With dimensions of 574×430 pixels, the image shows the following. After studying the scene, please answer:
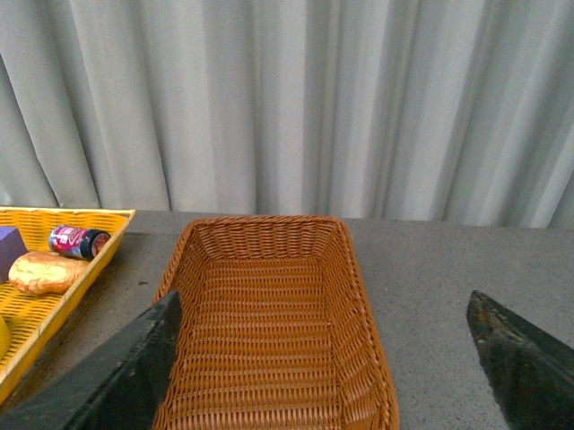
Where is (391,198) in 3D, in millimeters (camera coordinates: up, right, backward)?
(42, 208, -715)

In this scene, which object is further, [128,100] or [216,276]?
[128,100]

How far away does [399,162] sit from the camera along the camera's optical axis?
0.674 metres

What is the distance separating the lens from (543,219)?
2.192 ft

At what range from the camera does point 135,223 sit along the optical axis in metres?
0.667

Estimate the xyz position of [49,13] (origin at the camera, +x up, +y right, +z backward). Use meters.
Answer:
(0.314, -0.363, -0.540)

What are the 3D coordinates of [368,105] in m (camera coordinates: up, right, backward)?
(0.191, 0.135, -0.595)

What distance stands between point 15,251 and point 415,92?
2.201 ft

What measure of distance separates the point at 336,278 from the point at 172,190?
38.5 centimetres

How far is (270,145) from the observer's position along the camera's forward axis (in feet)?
2.089

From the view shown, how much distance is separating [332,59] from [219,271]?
0.385 meters

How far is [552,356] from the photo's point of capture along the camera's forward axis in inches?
2.85

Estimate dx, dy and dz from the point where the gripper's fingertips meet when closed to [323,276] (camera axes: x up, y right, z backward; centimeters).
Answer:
(-6.0, 4.4, -41.5)

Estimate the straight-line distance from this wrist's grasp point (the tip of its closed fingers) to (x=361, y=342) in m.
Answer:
0.289

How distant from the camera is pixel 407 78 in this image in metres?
0.601

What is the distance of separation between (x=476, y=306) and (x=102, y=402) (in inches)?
3.58

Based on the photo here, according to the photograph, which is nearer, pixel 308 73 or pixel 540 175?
pixel 308 73

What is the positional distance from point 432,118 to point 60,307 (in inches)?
23.89

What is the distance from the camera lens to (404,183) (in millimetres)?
686

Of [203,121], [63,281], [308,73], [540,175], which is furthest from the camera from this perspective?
[540,175]

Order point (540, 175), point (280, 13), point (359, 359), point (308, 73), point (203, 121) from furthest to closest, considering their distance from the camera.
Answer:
point (540, 175) → point (203, 121) → point (308, 73) → point (280, 13) → point (359, 359)

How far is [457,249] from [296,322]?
0.334 metres

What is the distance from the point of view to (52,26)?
0.549 meters

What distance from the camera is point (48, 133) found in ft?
1.978

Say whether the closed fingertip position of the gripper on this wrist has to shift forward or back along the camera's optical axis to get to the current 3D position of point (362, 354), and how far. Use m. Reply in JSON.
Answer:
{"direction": "forward", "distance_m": 0.254}

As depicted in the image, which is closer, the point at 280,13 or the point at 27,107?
the point at 280,13

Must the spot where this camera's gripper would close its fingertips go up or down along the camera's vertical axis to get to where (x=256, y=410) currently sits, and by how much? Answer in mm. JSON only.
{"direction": "down", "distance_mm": 162}
